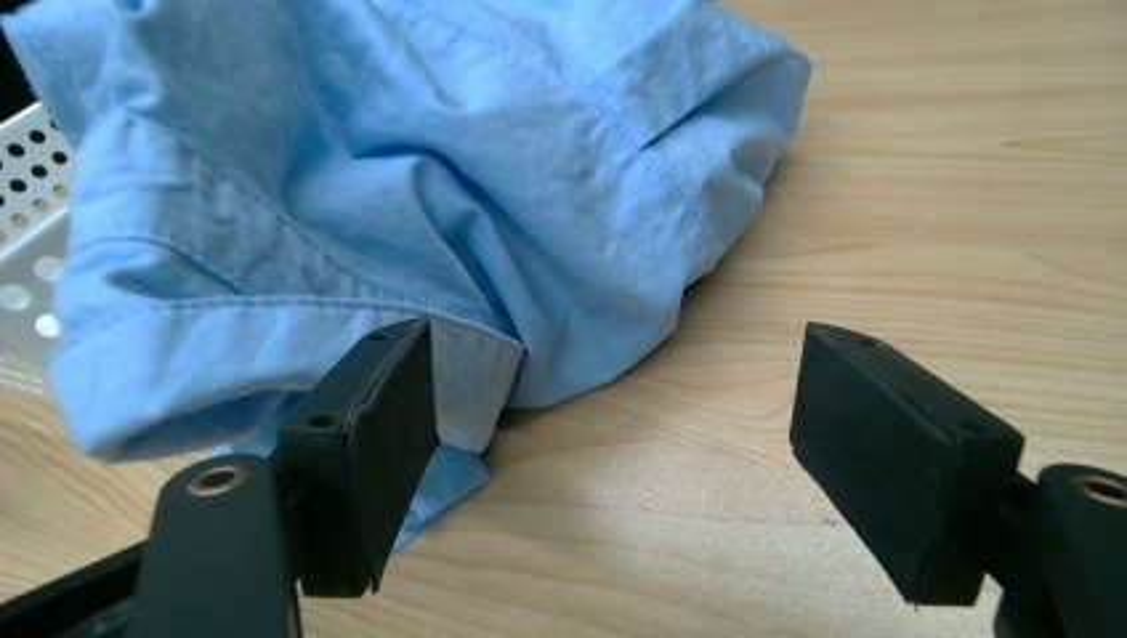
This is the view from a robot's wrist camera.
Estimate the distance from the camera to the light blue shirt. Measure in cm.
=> 11.9 cm.
